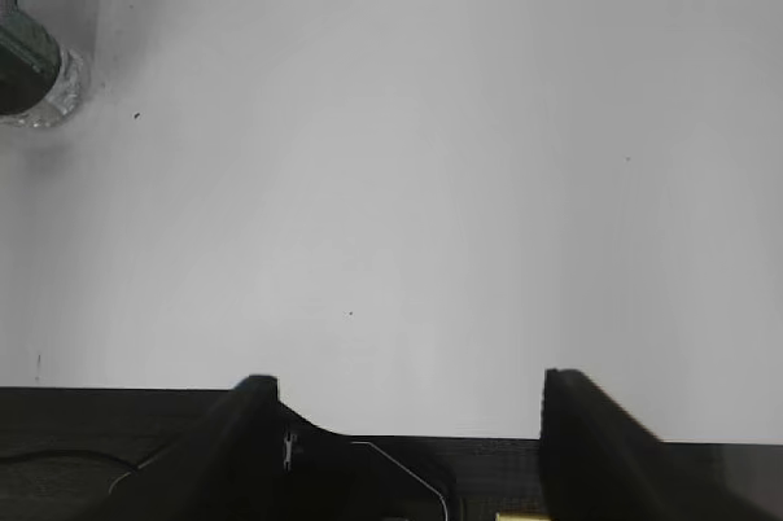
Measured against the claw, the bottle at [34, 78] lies left.
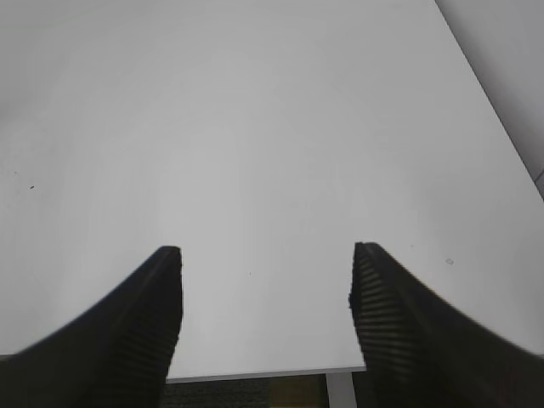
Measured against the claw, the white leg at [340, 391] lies right.
